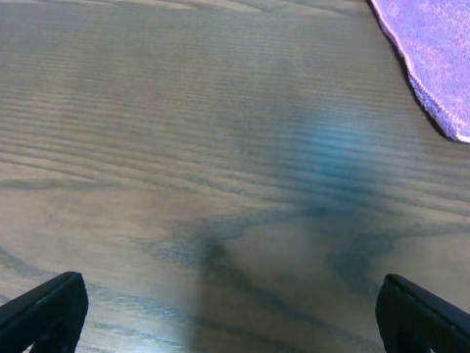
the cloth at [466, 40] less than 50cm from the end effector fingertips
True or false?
True
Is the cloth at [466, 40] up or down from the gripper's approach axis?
Up
